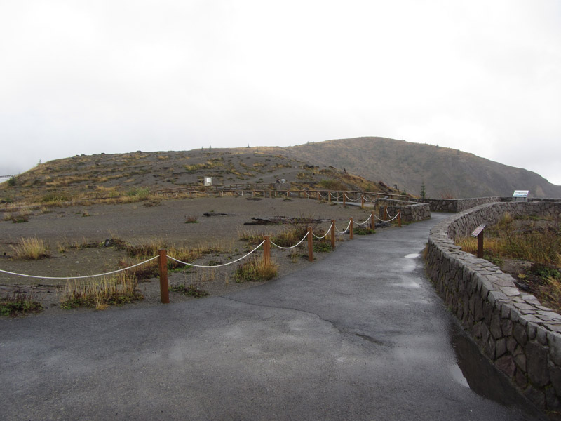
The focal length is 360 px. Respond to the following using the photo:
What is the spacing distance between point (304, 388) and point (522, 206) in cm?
2367

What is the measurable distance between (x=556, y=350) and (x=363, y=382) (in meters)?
1.92

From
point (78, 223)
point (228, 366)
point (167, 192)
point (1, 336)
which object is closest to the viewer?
point (228, 366)

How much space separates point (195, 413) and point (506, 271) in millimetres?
7786

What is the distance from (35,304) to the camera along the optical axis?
21.5 ft

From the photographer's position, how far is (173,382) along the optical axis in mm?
4102

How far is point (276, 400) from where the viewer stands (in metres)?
3.79

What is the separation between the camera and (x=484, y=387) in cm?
406

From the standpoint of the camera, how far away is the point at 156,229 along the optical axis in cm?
1747

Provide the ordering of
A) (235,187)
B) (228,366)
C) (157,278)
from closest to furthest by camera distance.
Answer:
(228,366) < (157,278) < (235,187)

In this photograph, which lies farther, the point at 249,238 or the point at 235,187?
the point at 235,187

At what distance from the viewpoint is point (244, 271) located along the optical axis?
9.03 m

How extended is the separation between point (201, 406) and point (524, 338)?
3.43 metres

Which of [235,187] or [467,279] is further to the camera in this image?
[235,187]

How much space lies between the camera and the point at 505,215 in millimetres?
20094

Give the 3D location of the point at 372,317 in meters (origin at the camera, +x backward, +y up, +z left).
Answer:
(-6.22, -1.83, -1.58)

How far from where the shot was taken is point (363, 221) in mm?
20484

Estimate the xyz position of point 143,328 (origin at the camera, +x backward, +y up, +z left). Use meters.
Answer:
(-5.68, -1.85, 2.15)

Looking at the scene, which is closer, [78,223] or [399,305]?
[399,305]

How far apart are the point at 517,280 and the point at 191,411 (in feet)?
22.9

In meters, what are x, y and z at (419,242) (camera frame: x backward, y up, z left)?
(-13.84, -1.22, -5.31)

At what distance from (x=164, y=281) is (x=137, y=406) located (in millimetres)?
3393

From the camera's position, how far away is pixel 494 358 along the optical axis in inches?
177
